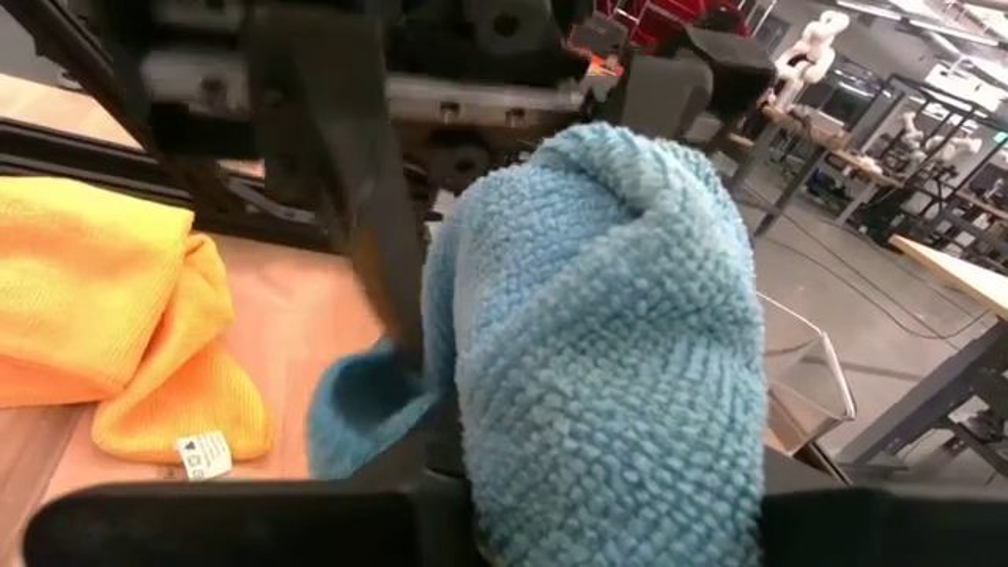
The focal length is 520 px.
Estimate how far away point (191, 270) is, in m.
0.290
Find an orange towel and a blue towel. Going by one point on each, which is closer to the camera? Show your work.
Orange towel: at (117, 314), depth ≈ 25.1 cm
Blue towel: at (592, 317), depth ≈ 5.8 cm
Comparison: 5.8 < 25.1
Closer to the camera: blue towel
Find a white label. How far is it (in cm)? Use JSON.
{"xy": [205, 451], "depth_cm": 25.4}
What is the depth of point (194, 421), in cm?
26.2
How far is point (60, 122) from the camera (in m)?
0.419
